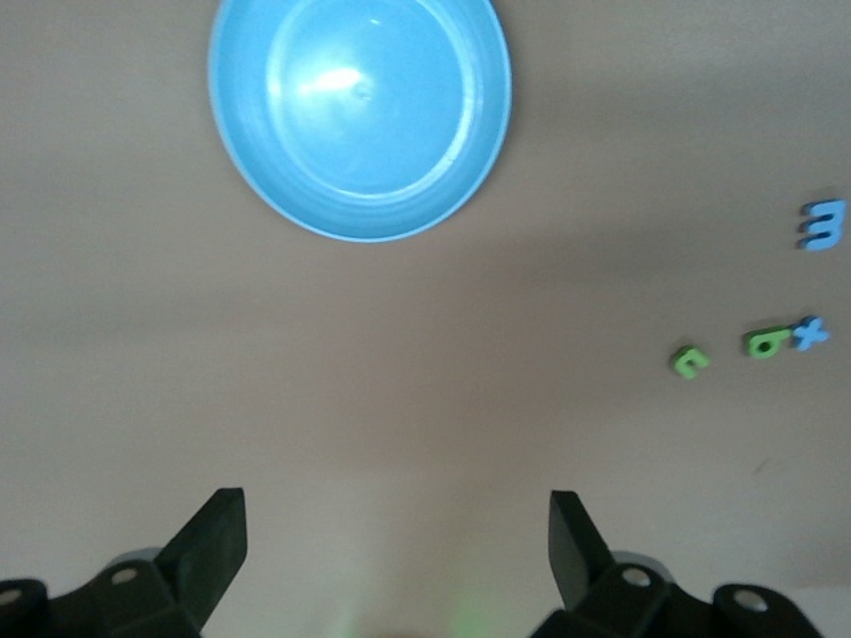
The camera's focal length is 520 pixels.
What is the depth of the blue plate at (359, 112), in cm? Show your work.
Real span ≈ 19.7 cm
Edge pixels: (216, 120), (508, 120)
Apparent span = 508 − 216 = 292 px
Depth = focal length × real span / apparent span = 520 × 19.7 / 292 = 35.1 cm
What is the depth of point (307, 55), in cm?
34.8
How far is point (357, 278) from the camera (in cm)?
42.1
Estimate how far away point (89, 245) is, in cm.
41.2
